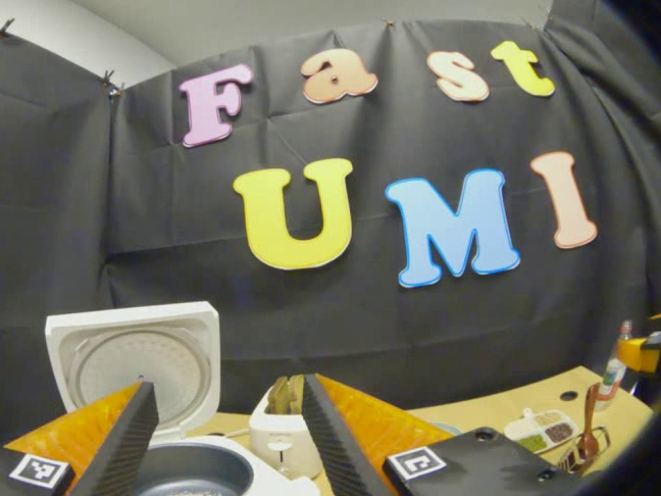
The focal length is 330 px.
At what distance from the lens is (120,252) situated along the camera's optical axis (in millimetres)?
981

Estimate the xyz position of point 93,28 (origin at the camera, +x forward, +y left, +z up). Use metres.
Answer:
(1.598, 1.777, 2.212)

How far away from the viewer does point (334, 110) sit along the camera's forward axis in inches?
36.61

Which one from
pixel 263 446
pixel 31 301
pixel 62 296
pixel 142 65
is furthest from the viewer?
pixel 142 65

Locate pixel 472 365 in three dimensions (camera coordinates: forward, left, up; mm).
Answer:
(792, -423, -354)

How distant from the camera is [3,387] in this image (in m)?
0.463

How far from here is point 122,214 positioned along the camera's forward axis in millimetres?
1007

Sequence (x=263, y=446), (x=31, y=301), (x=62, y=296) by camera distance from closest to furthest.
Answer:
(x=263, y=446), (x=31, y=301), (x=62, y=296)

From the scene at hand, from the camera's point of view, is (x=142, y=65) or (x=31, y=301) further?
(x=142, y=65)

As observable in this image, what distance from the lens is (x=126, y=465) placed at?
0.242ft

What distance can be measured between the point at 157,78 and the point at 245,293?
1.131 m

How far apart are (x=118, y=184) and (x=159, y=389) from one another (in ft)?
3.291

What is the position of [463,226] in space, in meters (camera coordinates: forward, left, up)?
(0.832, -0.368, 0.062)

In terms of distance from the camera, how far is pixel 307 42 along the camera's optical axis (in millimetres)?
968

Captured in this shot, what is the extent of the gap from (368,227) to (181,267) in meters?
0.592

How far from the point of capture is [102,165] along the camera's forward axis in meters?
1.016

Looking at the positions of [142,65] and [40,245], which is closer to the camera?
[40,245]

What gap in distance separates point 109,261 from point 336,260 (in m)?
0.820

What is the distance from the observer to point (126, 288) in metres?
0.958

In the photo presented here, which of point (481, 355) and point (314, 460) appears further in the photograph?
point (481, 355)

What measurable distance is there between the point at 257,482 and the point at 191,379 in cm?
22.0

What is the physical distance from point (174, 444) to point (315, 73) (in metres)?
1.181

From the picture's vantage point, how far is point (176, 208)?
976 millimetres
